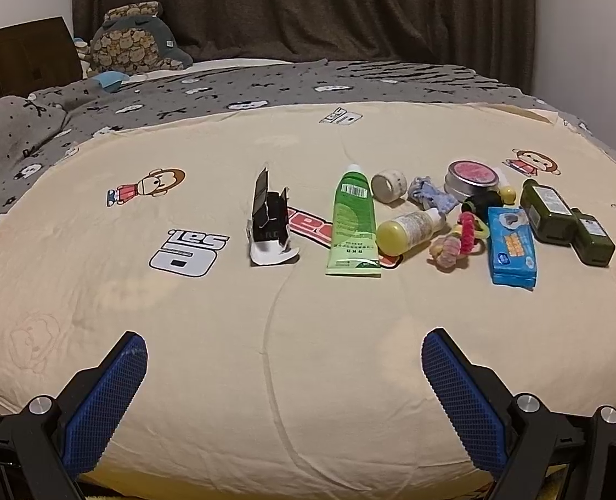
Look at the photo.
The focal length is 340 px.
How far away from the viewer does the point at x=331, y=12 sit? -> 131.8 cm
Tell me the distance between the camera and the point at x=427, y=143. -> 49.1 cm
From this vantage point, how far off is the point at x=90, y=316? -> 24.6 cm
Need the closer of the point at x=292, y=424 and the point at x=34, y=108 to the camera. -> the point at x=292, y=424
